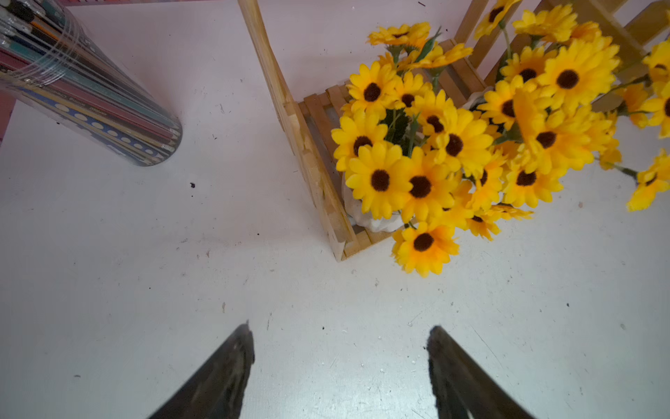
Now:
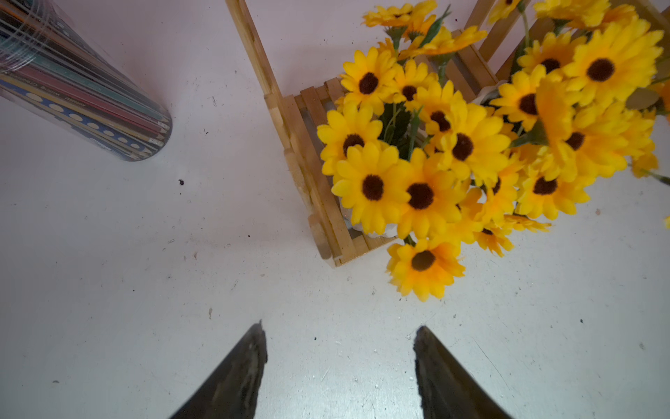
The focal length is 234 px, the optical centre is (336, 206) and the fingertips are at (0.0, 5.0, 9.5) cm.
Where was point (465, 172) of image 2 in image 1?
[457, 166]
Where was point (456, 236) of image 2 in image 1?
[451, 222]
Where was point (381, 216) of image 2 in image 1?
[388, 204]
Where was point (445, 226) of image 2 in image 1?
[441, 211]
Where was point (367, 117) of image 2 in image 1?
[375, 121]
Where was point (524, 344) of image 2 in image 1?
[516, 327]
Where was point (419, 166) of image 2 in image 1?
[418, 161]
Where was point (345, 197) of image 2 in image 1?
[356, 189]
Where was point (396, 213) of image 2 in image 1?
[401, 201]
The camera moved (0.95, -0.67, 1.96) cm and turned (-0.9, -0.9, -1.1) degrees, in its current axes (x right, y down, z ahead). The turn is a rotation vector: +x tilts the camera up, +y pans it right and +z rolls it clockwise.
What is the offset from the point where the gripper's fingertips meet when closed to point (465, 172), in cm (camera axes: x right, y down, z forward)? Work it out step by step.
In image 1: (457, 166)
Lens distortion: small
Corrected for the turn = (457, 166) rotated by (0.9, 0.9, 1.1) degrees = (463, 164)
Shift in y = 164 - 172 = -8 px, too small to triangulate
Estimated depth ≈ 9.7 cm
Right of the camera = (x - centre x) × depth / focal length = (465 - 336) × 9.7 / 234 = 5.3 cm
Down from the camera = (y - centre y) × depth / focal length = (172 - 206) × 9.7 / 234 = -1.4 cm
From the fingertips = (right, down, depth) - fingertips = (5.3, -1.4, 9.7) - (0.0, 5.0, 9.5) = (5.3, -6.4, 0.2) cm
Between the fingers? no
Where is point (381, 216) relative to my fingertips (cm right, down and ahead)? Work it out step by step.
In image 1: (388, 204)
Lens distortion: small
Corrected for the turn = (388, 204) rotated by (0.9, 0.9, 1.1) degrees = (392, 201)
Shift in y = 201 - 216 = -15 px
Pixels from centre = 201 - 206 = -5 px
Depth = (focal length × move down - pixels from centre × move ahead) / shift = (234 × (-0.67) - (-5) × 1.96) / (-15) = (-156.78 - (-9.8)) / (-15) = -146.98 / (-15) = 9.8 cm
Right of the camera = (x - centre x) × depth / focal length = (381 - 336) × 9.8 / 234 = 1.9 cm
Down from the camera = (y - centre y) × depth / focal length = (216 - 206) × 9.8 / 234 = 0.4 cm
From the fingertips = (right, down, depth) - fingertips = (1.9, 0.4, 9.8) - (0.0, 5.0, 9.5) = (1.9, -4.6, 0.3) cm
Between the fingers? no
